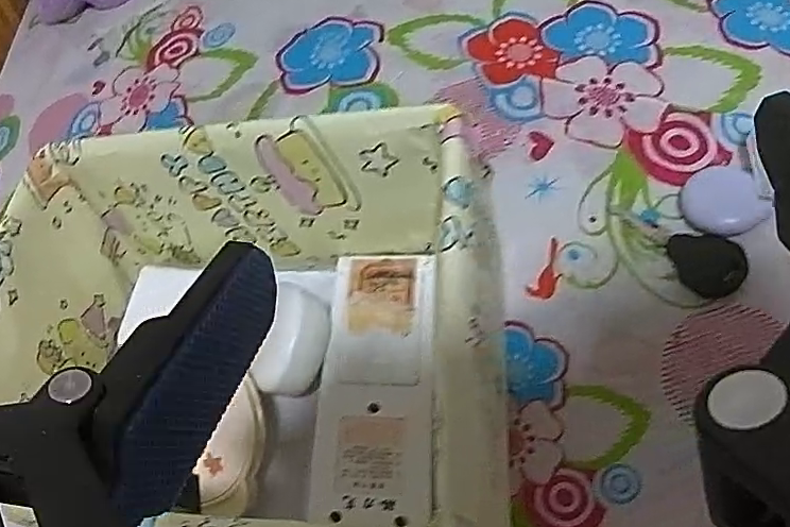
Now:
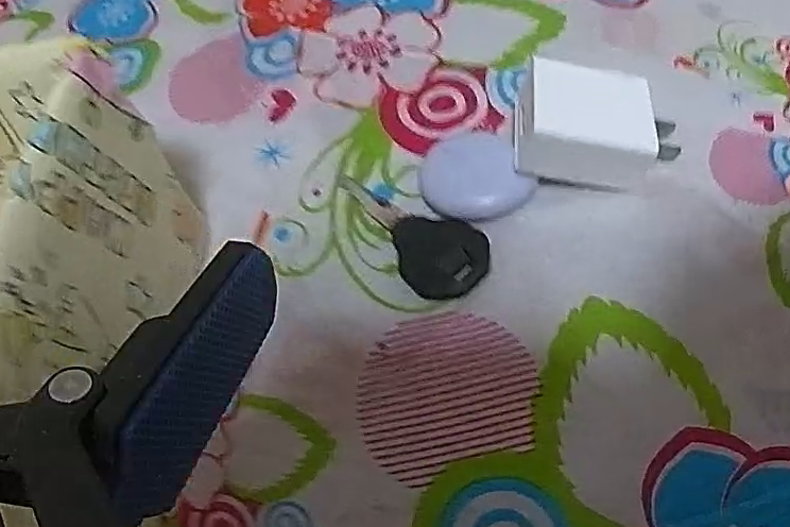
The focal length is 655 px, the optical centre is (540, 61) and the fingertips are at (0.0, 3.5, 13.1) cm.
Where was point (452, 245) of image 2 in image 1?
[717, 255]
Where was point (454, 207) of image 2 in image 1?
[712, 226]
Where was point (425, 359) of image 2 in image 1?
[710, 343]
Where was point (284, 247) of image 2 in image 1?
[578, 265]
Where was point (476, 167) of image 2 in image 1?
[725, 194]
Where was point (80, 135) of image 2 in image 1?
[476, 191]
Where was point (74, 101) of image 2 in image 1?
[465, 162]
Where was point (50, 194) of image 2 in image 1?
[474, 243]
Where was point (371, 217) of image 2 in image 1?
[645, 237]
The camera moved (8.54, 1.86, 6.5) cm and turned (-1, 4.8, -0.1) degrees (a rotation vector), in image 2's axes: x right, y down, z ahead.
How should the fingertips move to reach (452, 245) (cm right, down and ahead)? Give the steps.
Match in image 1: (717, 255)
Lens distortion: too large to triangulate
Estimated depth: about 21.6 cm
Right of the camera: about -3.0 cm
Down from the camera: about 6.3 cm
From the fingertips = (right, down, depth) - fingertips = (-3.0, 6.3, 21.6) - (0.0, 3.5, 13.1) = (-3.0, 2.8, 8.5) cm
Would the fingertips close on that exact spot? no
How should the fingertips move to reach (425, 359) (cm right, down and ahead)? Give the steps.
Match in image 1: (710, 343)
Lens distortion: too large to triangulate
Estimated depth: about 18.8 cm
Right of the camera: about -3.6 cm
Down from the camera: about 9.3 cm
From the fingertips = (right, down, depth) - fingertips = (-3.6, 9.3, 18.8) - (0.0, 3.5, 13.1) = (-3.6, 5.8, 5.7) cm
Would the fingertips close on that exact spot? no
